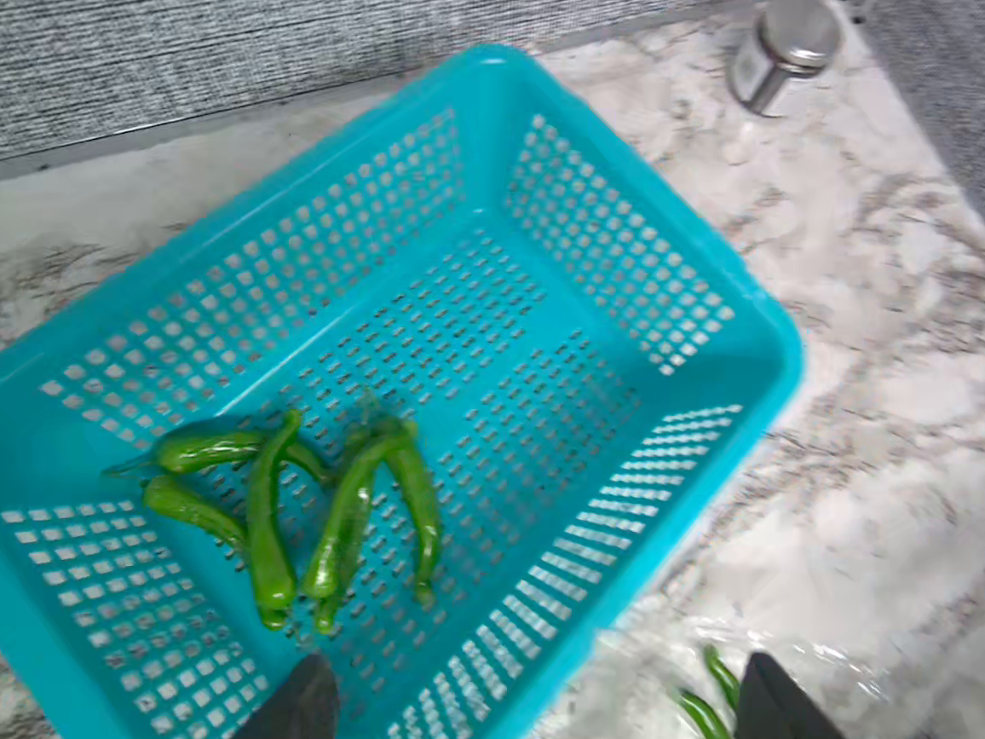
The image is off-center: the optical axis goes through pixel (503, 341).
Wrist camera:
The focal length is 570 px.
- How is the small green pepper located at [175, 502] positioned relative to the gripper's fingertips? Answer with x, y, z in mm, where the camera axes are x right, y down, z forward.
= [-187, 24, 213]
